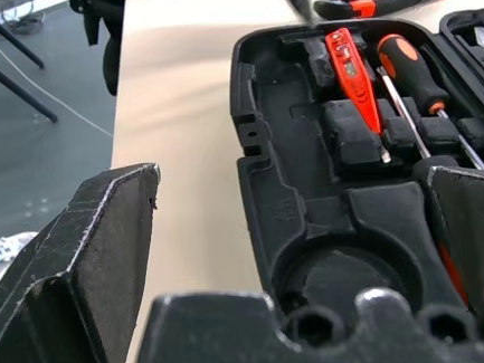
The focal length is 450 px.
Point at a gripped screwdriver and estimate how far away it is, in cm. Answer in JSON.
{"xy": [350, 67], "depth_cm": 28.4}
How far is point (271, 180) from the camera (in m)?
0.21
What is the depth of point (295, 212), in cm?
20.3
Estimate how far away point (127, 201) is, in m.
0.08
